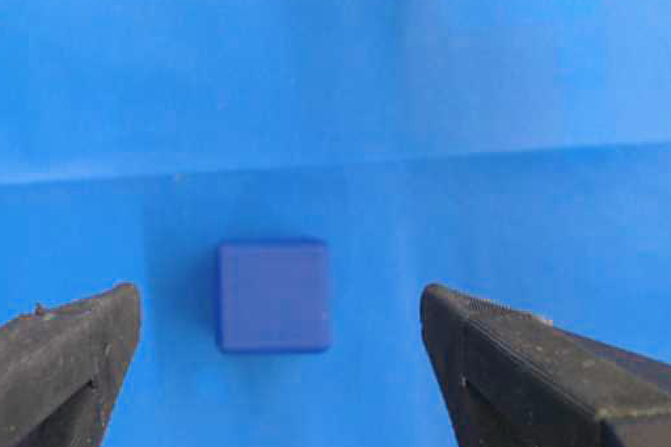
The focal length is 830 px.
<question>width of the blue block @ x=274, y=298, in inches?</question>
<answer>1.5 inches</answer>
